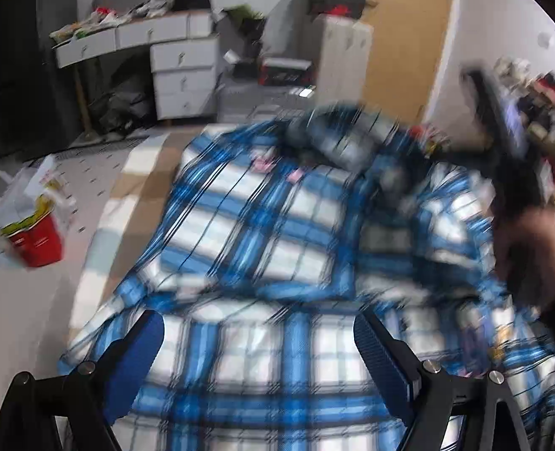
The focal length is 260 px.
distance from camera to the spot at pixel 300,441, in centimetres? Reply in plain English.
Answer:
The depth is 12.7 cm.
Given 2 cm, is the spot at pixel 85,404 nearer the camera than that?
Answer:
no
Of the spot at pixel 305,65 and the spot at pixel 306,401, which is a longer way from the camera? Reply in plain English.
Answer:
The spot at pixel 305,65, I'd say.
